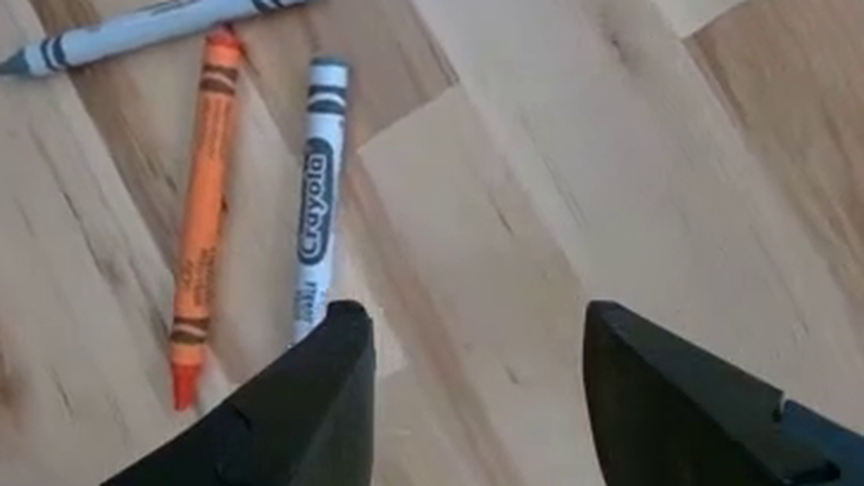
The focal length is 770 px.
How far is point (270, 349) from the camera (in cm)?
18.9
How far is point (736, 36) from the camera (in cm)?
16.0
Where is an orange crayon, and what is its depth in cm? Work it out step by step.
Pixel: (224, 51)
Endpoints: (181, 409), (225, 30)
Size in pixels = √((225 − 181)² + (409 − 30)²) = 382 px
True size ≈ 9.4 cm
Distance from the camera = focal length × true size / size in pixels = 770 × 9.4 / 382 = 18.9 cm
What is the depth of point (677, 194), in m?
0.163
